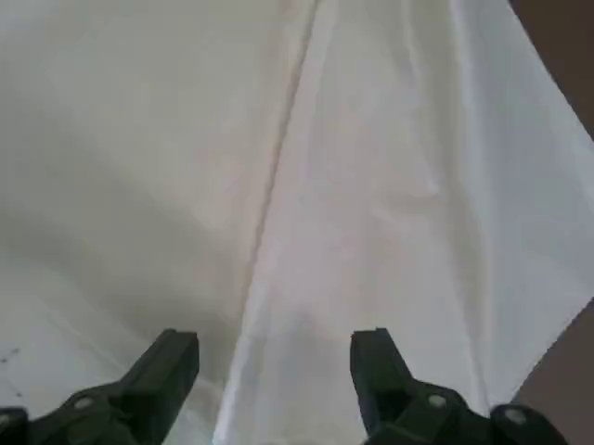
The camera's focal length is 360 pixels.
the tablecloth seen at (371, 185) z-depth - 243 millimetres
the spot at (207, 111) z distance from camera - 211 millimetres
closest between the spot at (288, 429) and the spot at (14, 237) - the spot at (14, 237)
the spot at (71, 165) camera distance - 195 millimetres
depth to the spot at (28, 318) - 196 millimetres
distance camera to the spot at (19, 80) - 185 millimetres
